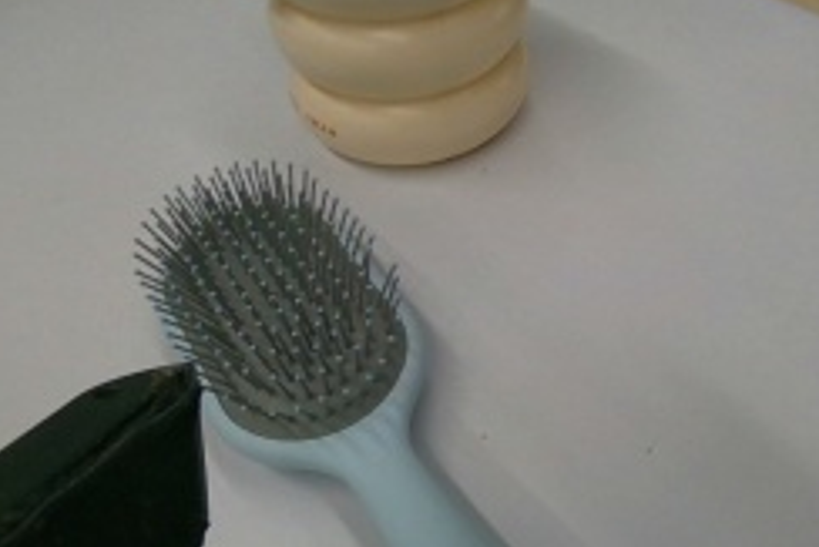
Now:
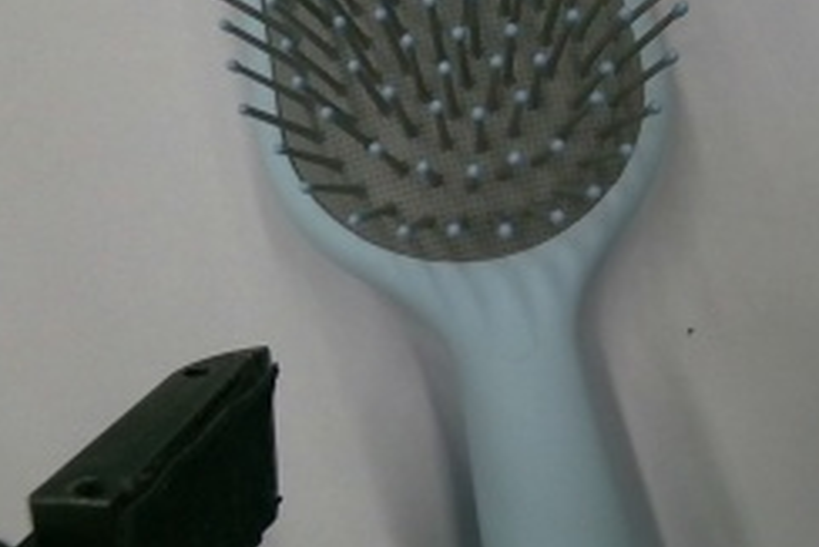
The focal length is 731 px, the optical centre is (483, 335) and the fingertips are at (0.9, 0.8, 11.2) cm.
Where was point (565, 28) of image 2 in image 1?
[344, 300]
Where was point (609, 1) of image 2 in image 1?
[363, 284]
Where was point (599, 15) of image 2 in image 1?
[359, 290]
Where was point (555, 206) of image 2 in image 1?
[374, 385]
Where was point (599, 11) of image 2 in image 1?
[359, 289]
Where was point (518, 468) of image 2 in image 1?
[405, 526]
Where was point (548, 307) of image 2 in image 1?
[391, 437]
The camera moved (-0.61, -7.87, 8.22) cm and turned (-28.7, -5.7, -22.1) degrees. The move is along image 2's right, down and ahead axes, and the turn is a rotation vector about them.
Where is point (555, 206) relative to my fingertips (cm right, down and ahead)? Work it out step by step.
In image 1: (374, 385)
Lens distortion: small
With the camera's turn undone = (374, 385) rotated by (28.7, 5.7, 22.1) degrees = (504, -28)
Disparity in y = -28 − 206 = -234 px
Pixels from centre = -28 − 335 = -363 px
Depth = (focal length × move down − pixels from centre × move ahead) ÷ disparity = (731 × (-7.87) − (-363) × 8.22) ÷ (-234) = (-5752.97 − (-2983.86)) ÷ (-234) = -2769.11 ÷ (-234) = 11.8 cm
Right of the camera = (x − centre x) × depth ÷ focal length = (555 − 483) × 11.8 ÷ 731 = 1.2 cm
Down from the camera = (y − centre y) × depth ÷ focal length = (206 − 335) × 11.8 ÷ 731 = -2.1 cm
From the fingertips = (right, down, depth) − fingertips = (1.2, -2.1, 11.8) − (0.9, 0.8, 11.2) = (0.3, -2.9, 0.6) cm
Between the fingers? no
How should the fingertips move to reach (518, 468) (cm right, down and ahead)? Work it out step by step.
In image 1: (405, 526)
Lens distortion: small
With the camera's turn undone = (405, 526) rotated by (28.7, 5.7, 22.1) degrees = (483, 131)
Disparity in y = 131 − 468 = -337 px
Pixels from centre = 131 − 335 = -204 px
Depth = (focal length × move down − pixels from centre × move ahead) ÷ disparity = (731 × (-7.87) − (-204) × 8.22) ÷ (-337) = (-5752.97 − (-1676.88)) ÷ (-337) = -4076.09 ÷ (-337) = 12.1 cm
Right of the camera = (x − centre x) × depth ÷ focal length = (518 − 483) × 12.1 ÷ 731 = 0.6 cm
Down from the camera = (y − centre y) × depth ÷ focal length = (468 − 335) × 12.1 ÷ 731 = 2.2 cm
From the fingertips = (right, down, depth) − fingertips = (0.6, 2.2, 12.1) − (0.9, 0.8, 11.2) = (-0.3, 1.4, 0.9) cm
Between the fingers? maybe
